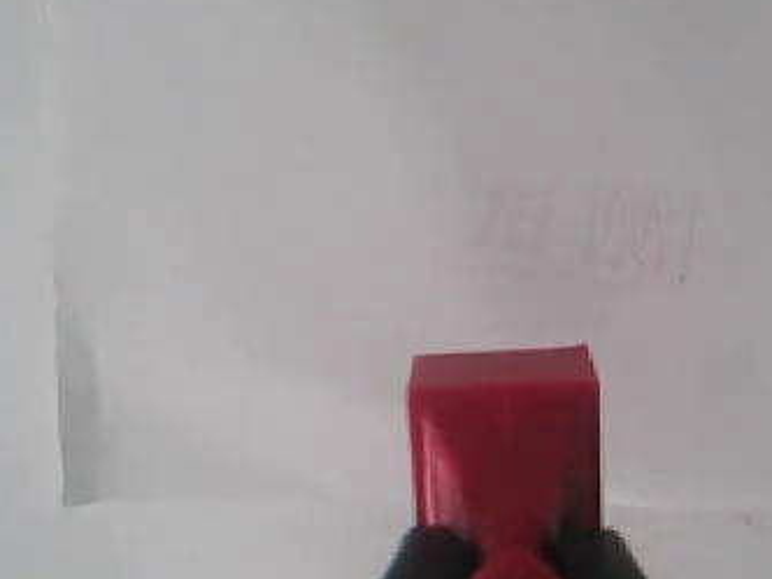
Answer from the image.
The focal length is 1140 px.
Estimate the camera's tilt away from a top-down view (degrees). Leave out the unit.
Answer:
14
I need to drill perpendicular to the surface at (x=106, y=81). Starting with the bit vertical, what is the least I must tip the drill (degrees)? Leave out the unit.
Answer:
1
